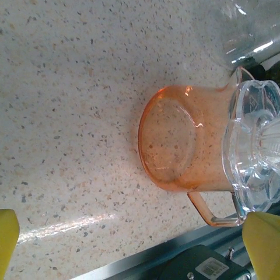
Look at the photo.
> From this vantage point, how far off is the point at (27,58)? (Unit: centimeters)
14.9 cm.
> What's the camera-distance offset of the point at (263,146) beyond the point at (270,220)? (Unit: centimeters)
6.8 cm.
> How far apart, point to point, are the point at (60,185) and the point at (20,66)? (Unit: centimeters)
8.8 cm.
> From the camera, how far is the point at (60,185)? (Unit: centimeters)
16.5 cm.
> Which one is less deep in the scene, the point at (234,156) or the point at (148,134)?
The point at (234,156).
